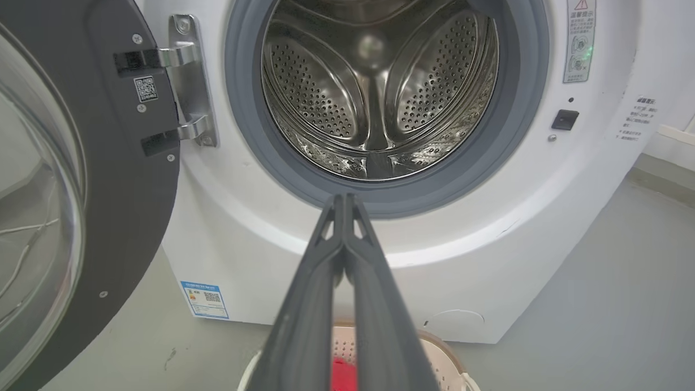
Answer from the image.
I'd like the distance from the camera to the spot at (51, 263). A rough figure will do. 21 centimetres.
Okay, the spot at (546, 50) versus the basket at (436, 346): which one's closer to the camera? That's the spot at (546, 50).
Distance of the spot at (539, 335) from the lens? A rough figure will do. The spot at (539, 335) sits about 61 centimetres away.
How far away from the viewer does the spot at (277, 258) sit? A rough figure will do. Estimated at 44 centimetres.
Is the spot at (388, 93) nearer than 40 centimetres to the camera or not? No.
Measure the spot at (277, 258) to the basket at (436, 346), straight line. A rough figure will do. About 28 centimetres.
